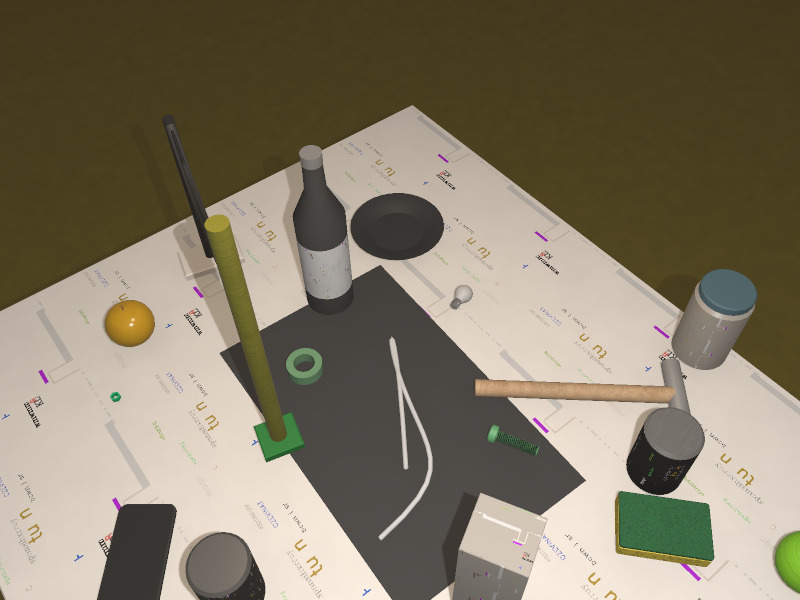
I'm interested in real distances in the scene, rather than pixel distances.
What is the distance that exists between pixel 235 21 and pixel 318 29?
396mm

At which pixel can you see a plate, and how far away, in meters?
[397, 226], 1.311 meters

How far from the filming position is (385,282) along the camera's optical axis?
123.6 cm

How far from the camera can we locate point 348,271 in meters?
1.150

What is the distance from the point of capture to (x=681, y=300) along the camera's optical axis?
2.393m

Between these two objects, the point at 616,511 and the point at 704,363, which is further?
the point at 704,363

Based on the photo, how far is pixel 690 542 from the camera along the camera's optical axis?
0.928 meters

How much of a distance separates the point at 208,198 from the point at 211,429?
1792 millimetres

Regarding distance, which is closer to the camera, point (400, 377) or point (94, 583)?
point (94, 583)

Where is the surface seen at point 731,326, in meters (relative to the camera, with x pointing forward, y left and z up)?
(1.029, -0.456, -0.036)

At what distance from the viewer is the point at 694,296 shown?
1049 millimetres

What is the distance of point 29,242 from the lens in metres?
2.595

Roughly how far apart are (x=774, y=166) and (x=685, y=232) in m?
0.527

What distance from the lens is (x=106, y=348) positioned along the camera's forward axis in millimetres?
1161

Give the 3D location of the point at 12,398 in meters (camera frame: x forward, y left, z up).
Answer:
(1.107, 0.573, -0.146)

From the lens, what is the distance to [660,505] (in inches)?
37.75

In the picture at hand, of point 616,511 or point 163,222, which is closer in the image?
point 616,511

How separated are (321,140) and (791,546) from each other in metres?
2.349
